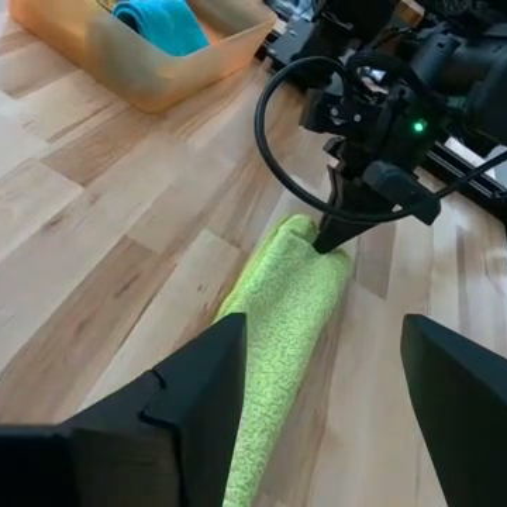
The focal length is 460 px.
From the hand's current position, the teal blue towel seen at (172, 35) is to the left.
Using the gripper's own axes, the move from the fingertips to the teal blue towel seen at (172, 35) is 128 mm to the left, 108 mm up and 397 mm forward.
